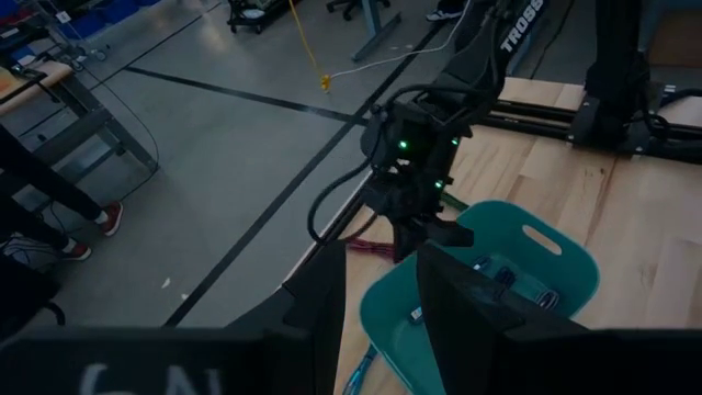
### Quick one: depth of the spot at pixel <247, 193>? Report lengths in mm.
about 2186 mm

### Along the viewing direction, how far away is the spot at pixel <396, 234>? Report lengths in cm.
about 51.4 cm

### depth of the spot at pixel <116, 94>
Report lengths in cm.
about 381.2 cm

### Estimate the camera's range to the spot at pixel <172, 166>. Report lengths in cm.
about 262.4 cm

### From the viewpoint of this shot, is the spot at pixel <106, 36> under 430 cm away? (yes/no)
no

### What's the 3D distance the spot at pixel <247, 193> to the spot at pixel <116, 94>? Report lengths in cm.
about 274.3 cm

